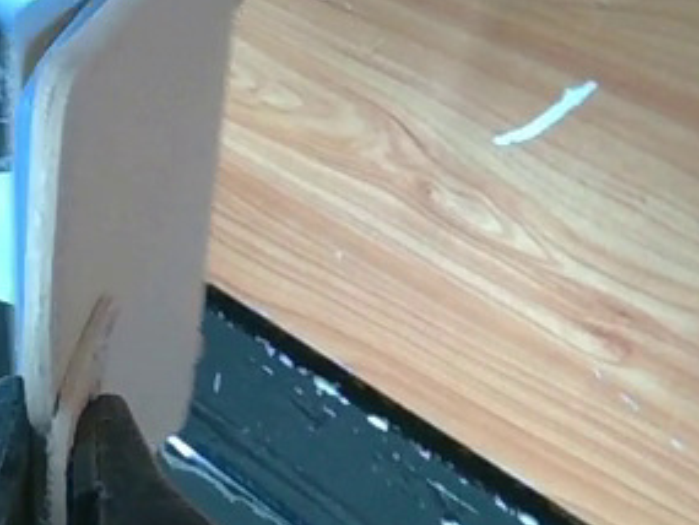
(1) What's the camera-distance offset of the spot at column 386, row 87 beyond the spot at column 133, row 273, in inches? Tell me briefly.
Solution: About 7.8 in further away.
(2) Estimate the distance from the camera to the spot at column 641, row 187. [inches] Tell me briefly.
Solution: 12.4 in.
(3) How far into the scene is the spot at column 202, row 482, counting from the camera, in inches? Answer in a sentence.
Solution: It's 16.7 in away.
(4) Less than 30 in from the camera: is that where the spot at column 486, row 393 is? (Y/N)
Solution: Y
